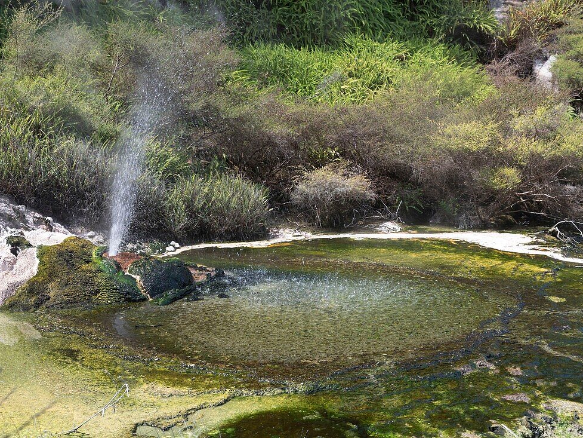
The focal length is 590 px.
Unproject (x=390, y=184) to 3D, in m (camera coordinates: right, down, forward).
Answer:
(2.08, -0.73, 12.40)

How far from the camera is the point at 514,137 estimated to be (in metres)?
10.9

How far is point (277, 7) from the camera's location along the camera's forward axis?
59.4 feet

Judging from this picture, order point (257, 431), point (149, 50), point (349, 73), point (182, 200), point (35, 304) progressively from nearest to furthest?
point (257, 431) → point (35, 304) → point (182, 200) → point (149, 50) → point (349, 73)

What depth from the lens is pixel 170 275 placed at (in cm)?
628

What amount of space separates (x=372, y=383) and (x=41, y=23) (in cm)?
982

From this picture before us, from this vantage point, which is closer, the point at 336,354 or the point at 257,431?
the point at 257,431

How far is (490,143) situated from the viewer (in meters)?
10.9

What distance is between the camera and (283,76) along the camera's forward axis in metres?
16.0

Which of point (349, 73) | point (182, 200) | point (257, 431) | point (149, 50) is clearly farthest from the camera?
point (349, 73)

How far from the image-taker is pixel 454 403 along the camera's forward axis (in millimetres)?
3666

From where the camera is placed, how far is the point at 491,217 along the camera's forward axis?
11.6 meters

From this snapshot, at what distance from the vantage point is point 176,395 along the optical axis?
12.3 feet

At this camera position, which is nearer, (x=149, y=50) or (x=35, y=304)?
(x=35, y=304)

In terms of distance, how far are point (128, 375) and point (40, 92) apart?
6787 millimetres

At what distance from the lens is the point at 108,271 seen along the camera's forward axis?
20.4 ft

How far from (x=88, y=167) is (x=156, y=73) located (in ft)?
11.1

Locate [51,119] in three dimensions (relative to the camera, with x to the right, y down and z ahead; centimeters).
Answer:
(-386, -160, 953)

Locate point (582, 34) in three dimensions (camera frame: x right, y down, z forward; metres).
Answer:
(7.15, -4.51, 14.47)

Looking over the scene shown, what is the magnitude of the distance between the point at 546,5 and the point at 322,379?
18.4m

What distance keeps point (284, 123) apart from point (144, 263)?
241 inches

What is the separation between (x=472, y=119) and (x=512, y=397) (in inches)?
353

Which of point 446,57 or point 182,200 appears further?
point 446,57
